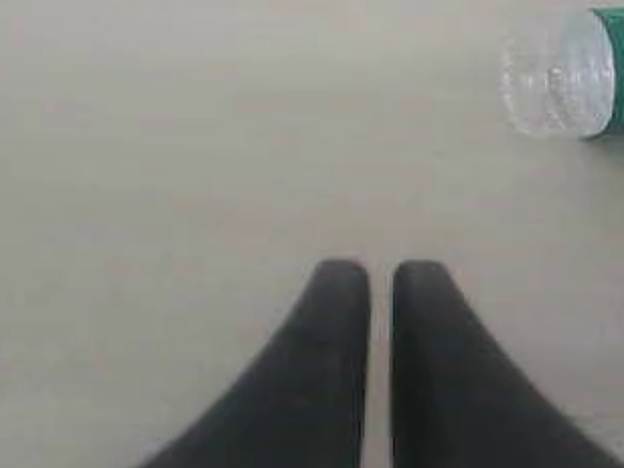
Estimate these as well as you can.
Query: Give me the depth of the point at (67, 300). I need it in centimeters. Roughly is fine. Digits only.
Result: 40
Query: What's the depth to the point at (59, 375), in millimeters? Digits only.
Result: 371
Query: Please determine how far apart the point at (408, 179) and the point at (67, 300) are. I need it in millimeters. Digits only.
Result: 157
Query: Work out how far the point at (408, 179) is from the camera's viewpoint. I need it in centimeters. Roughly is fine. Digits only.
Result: 46
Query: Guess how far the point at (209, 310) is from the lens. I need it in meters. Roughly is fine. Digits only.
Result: 0.40
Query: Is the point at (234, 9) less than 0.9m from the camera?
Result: Yes
